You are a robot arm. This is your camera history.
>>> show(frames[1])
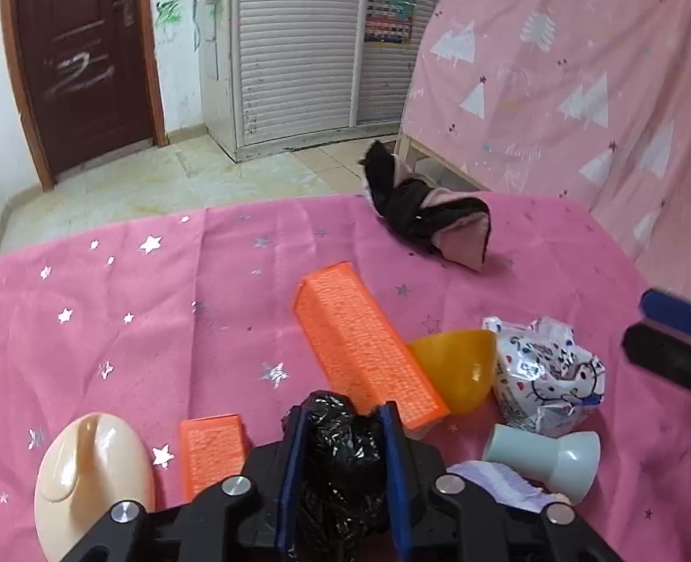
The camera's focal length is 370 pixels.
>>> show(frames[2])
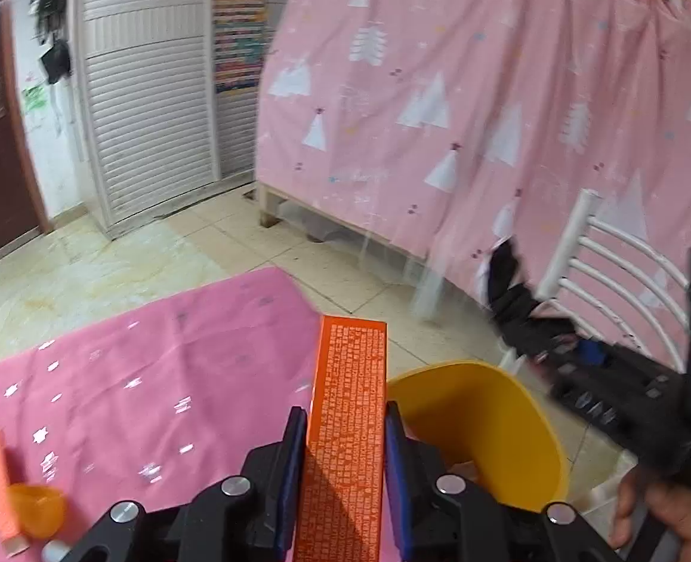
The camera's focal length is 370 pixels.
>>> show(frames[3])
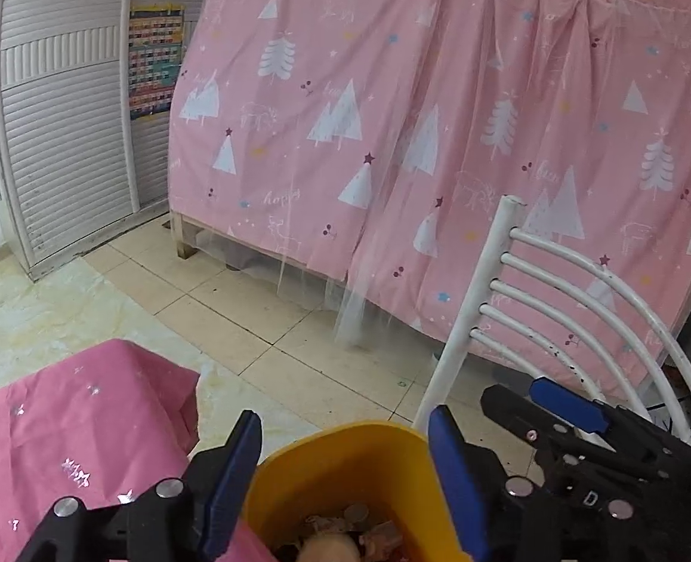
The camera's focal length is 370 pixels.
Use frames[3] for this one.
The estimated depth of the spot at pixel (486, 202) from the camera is 101.5 centimeters.
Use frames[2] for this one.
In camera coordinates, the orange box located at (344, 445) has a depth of 9.6 centimeters.
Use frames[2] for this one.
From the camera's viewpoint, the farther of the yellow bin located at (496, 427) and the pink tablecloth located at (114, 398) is the yellow bin.
